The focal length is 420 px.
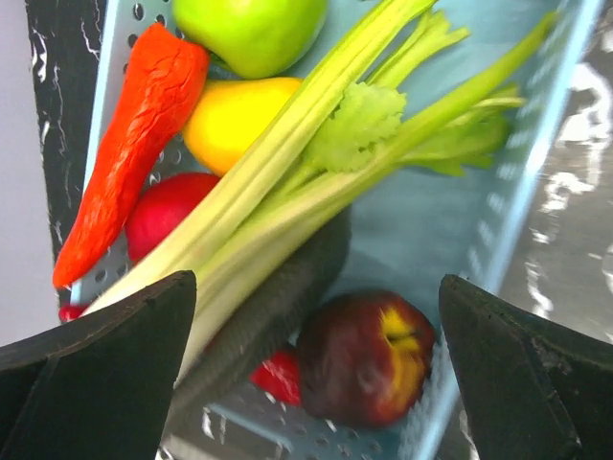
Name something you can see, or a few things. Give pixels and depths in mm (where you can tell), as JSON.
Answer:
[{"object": "basket", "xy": [517, 182]}, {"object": "food", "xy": [306, 144], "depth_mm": 189}]

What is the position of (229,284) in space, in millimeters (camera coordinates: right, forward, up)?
(-37, 201, -26)

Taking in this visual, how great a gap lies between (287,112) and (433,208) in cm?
10.9

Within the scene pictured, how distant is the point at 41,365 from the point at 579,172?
9.52 inches

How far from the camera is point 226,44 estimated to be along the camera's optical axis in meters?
0.207

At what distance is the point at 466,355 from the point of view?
4.71 inches

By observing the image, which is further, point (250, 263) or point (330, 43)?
point (330, 43)

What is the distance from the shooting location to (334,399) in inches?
8.20

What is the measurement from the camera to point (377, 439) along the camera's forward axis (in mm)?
248

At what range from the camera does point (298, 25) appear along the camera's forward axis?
0.211 metres

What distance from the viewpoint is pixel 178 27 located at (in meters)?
0.215

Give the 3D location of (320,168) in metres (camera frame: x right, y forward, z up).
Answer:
(0.007, 0.194, 0.029)

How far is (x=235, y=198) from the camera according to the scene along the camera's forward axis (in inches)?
7.35

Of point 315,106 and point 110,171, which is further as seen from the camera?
point 110,171

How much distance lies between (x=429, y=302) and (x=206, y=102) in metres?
0.174

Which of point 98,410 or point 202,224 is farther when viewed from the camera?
point 202,224

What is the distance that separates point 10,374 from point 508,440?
0.101 meters

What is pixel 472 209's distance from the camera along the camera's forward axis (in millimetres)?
234
